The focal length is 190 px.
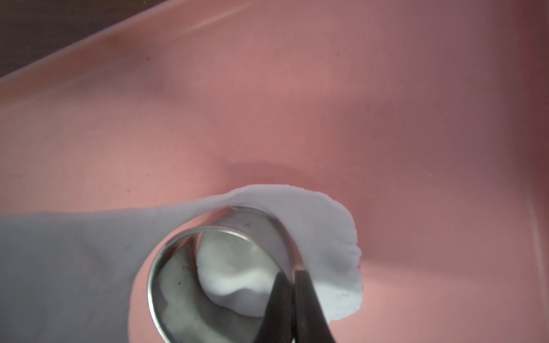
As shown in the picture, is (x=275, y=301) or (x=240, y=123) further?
(x=240, y=123)

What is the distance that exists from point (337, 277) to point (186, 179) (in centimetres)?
10.7

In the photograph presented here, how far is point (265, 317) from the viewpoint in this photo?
6.7 cm

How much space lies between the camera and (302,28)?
10.6 centimetres

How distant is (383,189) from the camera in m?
0.11

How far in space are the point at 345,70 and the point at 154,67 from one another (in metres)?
0.11

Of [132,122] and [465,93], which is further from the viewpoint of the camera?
[132,122]

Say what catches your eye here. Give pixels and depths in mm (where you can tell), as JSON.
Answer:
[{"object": "wrapper", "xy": [235, 275], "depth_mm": 113}, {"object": "metal ring cutter", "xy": [169, 285]}]

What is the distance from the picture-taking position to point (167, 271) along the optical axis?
4.23 inches

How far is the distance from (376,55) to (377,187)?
0.223 feet

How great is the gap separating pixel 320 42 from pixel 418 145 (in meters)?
0.08

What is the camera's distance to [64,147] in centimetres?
12.8

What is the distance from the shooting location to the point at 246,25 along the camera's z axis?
0.11 m

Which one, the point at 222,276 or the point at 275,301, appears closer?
the point at 275,301

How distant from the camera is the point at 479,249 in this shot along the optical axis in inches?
4.27

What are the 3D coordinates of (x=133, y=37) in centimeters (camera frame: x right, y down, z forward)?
(-8.8, -7.6, 11.6)

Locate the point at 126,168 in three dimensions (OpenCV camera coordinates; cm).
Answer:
(-9.9, -0.2, 12.5)

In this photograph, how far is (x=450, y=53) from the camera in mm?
100
